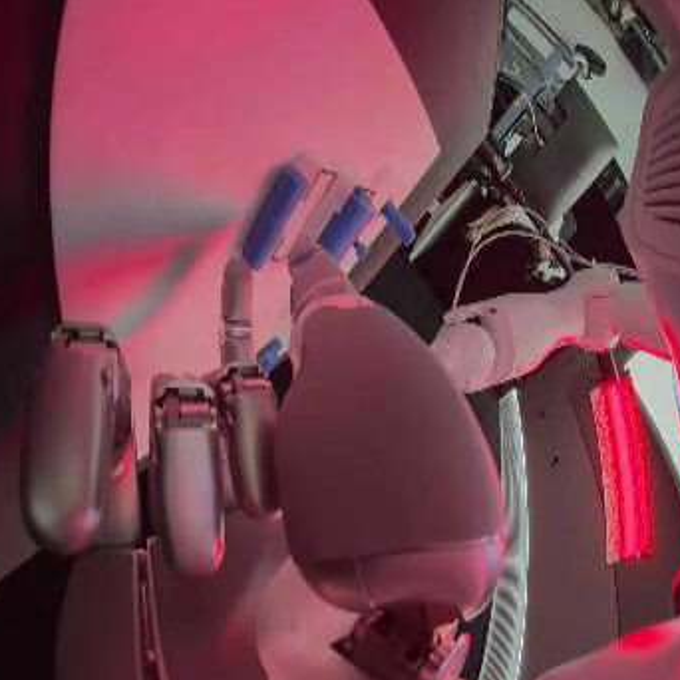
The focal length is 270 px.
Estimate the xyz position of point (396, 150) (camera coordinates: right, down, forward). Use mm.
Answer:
(53, -127, 207)

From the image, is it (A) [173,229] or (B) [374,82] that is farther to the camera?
(B) [374,82]

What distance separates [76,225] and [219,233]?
7.0 centimetres

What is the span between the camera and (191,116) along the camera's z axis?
0.065m

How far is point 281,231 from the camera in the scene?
0.138 metres

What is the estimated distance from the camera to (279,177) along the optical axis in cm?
12.2

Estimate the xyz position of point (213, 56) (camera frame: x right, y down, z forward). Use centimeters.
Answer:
(-3.3, -6.9, 5.6)

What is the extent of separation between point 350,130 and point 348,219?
0.045 meters

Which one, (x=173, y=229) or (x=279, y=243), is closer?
(x=173, y=229)

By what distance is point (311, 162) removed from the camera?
0.134m

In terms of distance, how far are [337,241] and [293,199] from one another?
0.057m

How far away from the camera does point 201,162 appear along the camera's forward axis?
8.1cm

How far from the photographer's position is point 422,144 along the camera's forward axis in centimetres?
24.5

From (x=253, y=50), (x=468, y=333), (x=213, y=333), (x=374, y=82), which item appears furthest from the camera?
(x=468, y=333)

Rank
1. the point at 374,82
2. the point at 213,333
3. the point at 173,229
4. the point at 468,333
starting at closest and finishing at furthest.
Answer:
1. the point at 173,229
2. the point at 374,82
3. the point at 213,333
4. the point at 468,333

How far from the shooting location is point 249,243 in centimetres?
14.0

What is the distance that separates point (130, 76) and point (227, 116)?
3.8 centimetres

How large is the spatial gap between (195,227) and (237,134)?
1.50 inches

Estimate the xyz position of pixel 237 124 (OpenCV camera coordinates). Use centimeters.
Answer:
(-3.5, -6.5, 8.2)

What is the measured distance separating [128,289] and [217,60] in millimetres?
82

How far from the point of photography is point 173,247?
9.8 centimetres

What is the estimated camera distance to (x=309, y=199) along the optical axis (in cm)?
14.0

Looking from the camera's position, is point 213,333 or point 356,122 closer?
point 356,122
